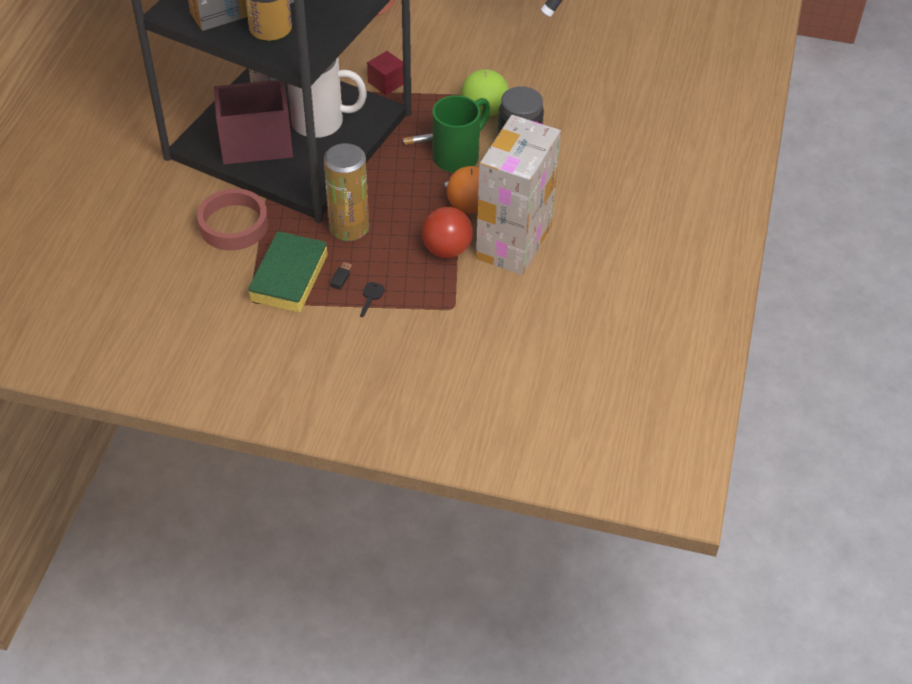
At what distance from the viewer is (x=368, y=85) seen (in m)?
2.053

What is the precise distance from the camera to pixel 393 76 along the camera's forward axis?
2.022 meters

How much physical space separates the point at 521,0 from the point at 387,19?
8.48 inches

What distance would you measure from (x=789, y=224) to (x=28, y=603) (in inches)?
67.25

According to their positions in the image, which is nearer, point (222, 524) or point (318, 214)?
point (318, 214)

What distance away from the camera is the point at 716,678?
229.9cm

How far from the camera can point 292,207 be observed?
6.182ft

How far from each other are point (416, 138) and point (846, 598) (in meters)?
1.120

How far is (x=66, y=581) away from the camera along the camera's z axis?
7.860ft

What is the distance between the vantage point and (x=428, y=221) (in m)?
1.798

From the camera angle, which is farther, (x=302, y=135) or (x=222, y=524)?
(x=222, y=524)

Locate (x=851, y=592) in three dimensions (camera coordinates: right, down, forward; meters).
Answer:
(0.685, 0.434, 2.404)

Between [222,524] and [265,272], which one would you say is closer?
[265,272]

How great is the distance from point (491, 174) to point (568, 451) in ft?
1.158

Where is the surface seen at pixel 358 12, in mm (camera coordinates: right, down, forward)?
(-124, -420, 1772)

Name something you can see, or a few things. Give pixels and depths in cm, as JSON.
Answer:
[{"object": "battery", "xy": [417, 139], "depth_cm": 196.5}, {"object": "key", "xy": [371, 294], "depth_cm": 178.7}]

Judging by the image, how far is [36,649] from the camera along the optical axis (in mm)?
2315

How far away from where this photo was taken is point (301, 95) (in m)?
1.899
